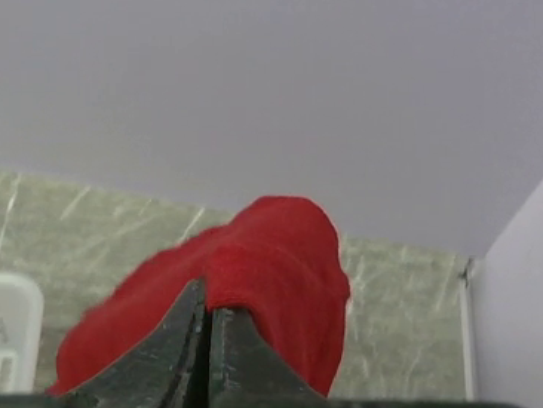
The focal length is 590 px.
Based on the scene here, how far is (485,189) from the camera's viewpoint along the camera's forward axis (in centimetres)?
66.4

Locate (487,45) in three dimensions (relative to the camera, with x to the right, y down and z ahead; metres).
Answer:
(0.188, -0.139, 0.526)

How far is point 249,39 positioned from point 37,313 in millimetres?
320

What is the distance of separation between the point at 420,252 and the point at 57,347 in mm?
449

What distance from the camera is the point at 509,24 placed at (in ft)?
1.668

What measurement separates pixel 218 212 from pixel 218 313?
626mm

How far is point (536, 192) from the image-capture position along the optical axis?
646 mm

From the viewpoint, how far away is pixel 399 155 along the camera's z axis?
639 millimetres

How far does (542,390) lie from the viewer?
549mm

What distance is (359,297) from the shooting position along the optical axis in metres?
0.694

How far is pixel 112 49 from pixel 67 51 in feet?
0.162

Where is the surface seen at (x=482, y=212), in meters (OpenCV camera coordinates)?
(0.244, 0.011, 0.692)

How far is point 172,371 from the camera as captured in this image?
0.087m

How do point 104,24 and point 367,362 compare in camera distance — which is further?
point 367,362

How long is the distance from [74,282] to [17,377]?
0.126 m

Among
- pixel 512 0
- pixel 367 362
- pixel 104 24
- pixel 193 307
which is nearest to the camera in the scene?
pixel 193 307

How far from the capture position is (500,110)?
1.899ft

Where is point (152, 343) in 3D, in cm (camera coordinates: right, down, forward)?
(-2.1, 2.4, 10.0)

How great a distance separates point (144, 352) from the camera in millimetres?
95

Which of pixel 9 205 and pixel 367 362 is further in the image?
pixel 9 205

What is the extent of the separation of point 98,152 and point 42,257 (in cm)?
14.2

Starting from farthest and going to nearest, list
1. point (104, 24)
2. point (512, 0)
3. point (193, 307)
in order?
1. point (104, 24)
2. point (512, 0)
3. point (193, 307)

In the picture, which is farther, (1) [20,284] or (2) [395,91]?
(2) [395,91]
